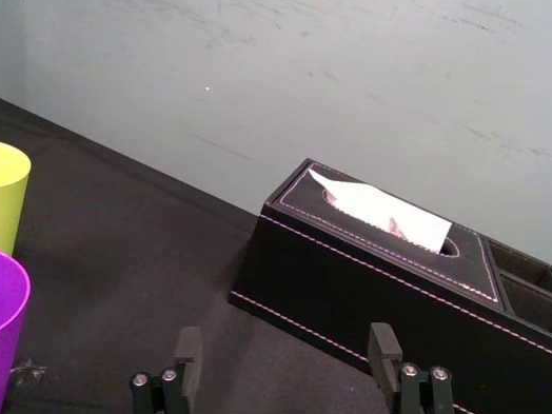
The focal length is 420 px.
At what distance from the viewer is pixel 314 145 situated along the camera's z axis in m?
0.684

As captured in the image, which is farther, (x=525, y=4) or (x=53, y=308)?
(x=525, y=4)

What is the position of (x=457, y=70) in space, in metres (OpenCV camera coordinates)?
(0.253, -0.191, 0.584)

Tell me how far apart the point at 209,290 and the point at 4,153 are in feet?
0.583

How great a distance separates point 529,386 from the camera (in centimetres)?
28.3

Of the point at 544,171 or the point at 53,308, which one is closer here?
the point at 53,308

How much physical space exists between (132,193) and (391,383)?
34.0 cm

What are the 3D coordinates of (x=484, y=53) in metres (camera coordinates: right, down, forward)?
(0.281, -0.208, 0.567)

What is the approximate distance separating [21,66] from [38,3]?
0.134 metres

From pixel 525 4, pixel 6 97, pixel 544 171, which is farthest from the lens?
pixel 6 97

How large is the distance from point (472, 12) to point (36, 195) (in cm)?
57.0

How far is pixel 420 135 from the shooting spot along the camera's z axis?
0.629 metres

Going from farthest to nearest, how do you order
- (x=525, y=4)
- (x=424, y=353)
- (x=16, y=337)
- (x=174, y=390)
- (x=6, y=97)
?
(x=6, y=97), (x=525, y=4), (x=424, y=353), (x=16, y=337), (x=174, y=390)

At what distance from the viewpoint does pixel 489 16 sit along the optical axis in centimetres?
55.0

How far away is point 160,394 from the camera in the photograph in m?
0.147

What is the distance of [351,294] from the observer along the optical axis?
0.974 feet

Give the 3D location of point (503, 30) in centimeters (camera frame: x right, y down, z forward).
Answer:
(29.8, -23.3, 55.2)

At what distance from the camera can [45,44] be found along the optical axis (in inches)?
30.46

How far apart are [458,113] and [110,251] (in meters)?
0.509

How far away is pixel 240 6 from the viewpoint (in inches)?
25.30

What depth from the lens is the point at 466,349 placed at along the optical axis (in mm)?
286

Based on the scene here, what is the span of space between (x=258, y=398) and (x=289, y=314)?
0.234 ft

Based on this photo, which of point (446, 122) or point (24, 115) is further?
point (446, 122)
